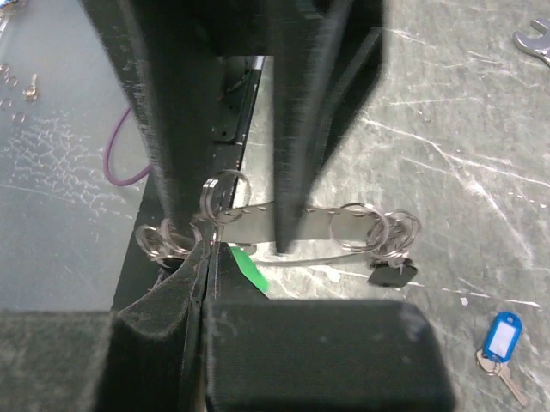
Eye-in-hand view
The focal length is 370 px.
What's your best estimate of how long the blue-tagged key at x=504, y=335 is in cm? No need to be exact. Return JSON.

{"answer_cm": 5}

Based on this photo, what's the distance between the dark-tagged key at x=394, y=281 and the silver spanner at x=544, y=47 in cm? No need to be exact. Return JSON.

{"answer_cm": 32}

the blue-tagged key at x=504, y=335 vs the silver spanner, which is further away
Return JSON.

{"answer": "silver spanner"}

